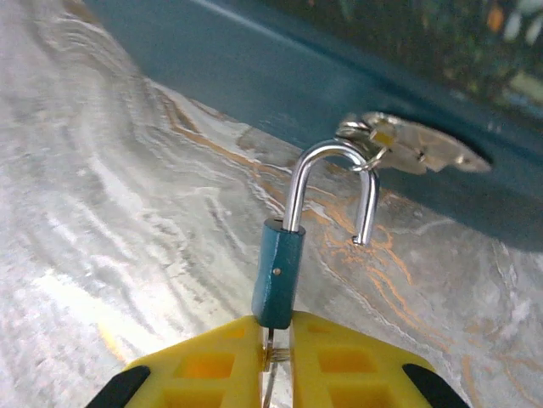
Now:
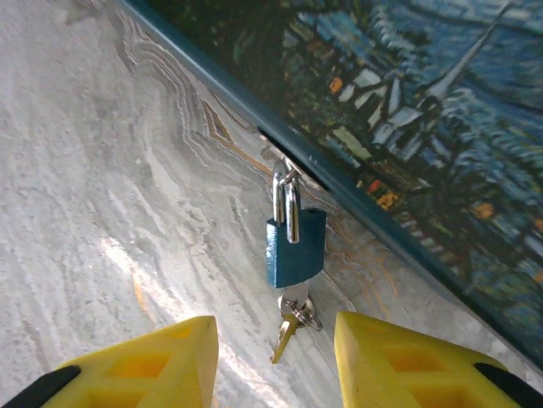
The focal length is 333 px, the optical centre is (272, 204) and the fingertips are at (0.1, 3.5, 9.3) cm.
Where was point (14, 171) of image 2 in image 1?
out of view
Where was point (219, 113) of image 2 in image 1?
[178, 101]
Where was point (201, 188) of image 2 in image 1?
[169, 194]
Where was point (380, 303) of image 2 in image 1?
[395, 293]
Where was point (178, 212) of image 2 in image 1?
[144, 227]
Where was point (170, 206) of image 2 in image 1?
[132, 222]
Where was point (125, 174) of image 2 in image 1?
[66, 191]
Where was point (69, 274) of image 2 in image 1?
[7, 331]
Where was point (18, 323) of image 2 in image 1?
out of view
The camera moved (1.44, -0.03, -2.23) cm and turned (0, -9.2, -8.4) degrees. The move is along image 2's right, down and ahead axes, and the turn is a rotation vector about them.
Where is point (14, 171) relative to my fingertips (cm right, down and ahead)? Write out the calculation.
Match in image 1: out of view, so can't triangulate
Depth ~ 15.4 cm
Right of the camera ~ -12.1 cm
Down from the camera ~ -1.6 cm
From the fingertips = (right, down, depth) - fingertips = (-12.1, -1.6, 15.4) - (0.1, 3.5, 9.3) = (-12.2, -5.1, 6.1) cm
Between the fingers? no
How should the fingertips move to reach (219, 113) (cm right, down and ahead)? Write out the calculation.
Match in image 1: (178, 101)
Lens distortion: small
Without the rotation = (178, 101) rotated by (0, 9.2, 8.4) degrees = (249, 95)
Shift in x = 249 - 219 = 30 px
Pixels from centre = 249 - 272 = -23 px
Depth = (focal length * move right - pixels from centre * move ahead) / shift = (333 * 1.44 - (-23) * (-2.23)) / 30 = (479.52 - 51.29) / 30 = 428.23 / 30 = 14.3 cm
Right of the camera = (x - centre x) * depth / focal length = (219 - 272) * 14.3 / 333 = -2.3 cm
Down from the camera = (y - centre y) * depth / focal length = (113 - 204) * 14.3 / 333 = -3.9 cm
From the fingertips = (right, down, depth) - fingertips = (-2.3, -3.9, 14.3) - (0.1, 3.5, 9.3) = (-2.4, -7.4, 5.0) cm
Between the fingers? no
